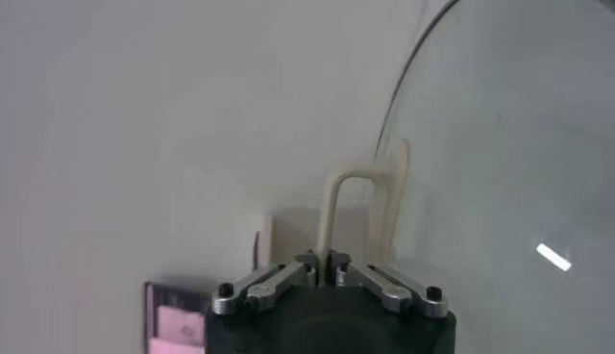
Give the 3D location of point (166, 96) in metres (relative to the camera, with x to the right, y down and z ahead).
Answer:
(-0.203, -0.116, 0.448)

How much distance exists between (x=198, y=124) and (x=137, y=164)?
11.0 centimetres

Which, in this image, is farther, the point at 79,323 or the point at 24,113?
the point at 79,323

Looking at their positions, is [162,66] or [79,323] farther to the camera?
[79,323]

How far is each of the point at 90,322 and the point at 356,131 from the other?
0.515 meters

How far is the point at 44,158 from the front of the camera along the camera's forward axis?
0.461m

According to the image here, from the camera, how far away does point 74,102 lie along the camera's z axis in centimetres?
44.8

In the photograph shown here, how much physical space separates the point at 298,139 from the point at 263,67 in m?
0.112

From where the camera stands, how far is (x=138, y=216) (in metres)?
0.476

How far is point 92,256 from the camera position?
1.591ft

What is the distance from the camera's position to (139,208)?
47.4cm

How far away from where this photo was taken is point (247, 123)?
1.491ft

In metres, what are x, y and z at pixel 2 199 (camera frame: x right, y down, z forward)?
(-0.461, 0.032, 0.471)

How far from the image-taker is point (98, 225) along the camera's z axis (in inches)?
18.80

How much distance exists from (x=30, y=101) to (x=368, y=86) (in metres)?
0.484

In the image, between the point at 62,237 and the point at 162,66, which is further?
the point at 62,237

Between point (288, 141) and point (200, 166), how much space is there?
13.6 cm

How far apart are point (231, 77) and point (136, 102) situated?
14.0 centimetres

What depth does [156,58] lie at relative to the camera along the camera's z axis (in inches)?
17.31

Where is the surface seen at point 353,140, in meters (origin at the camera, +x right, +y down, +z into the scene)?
(0.063, -0.054, 0.455)

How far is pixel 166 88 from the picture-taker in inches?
17.57
